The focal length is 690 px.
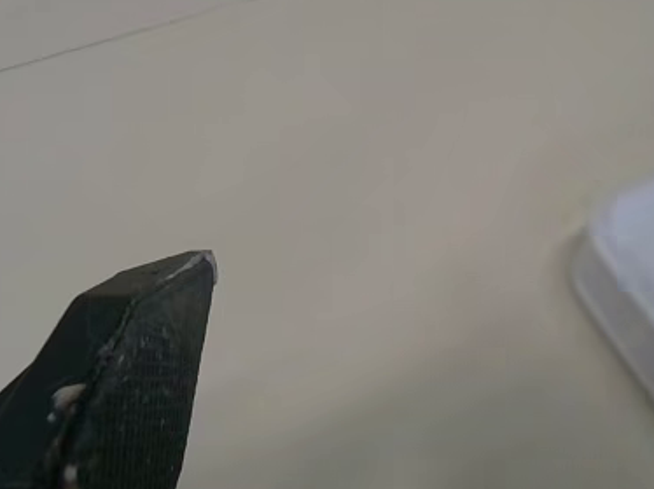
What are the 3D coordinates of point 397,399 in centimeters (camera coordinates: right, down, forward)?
(1.8, 3.8, 17.0)

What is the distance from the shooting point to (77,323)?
0.075 metres

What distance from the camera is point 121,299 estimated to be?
0.257 feet

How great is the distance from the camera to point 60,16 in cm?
29.2

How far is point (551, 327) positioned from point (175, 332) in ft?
0.428

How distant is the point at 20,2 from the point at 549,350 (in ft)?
0.844

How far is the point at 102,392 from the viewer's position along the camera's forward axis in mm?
68

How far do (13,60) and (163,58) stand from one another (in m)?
0.060

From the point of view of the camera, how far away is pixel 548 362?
0.183 m

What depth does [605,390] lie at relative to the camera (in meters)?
0.177

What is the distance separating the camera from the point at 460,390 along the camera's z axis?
17.7 centimetres

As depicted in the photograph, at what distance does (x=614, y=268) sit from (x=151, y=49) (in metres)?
0.191

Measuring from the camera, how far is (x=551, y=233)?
0.205m

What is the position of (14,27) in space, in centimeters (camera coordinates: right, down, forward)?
(-12.6, -8.9, 29.0)

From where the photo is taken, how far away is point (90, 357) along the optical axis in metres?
0.070

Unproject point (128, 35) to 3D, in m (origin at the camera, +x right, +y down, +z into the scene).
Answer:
(-0.079, -0.084, 0.281)
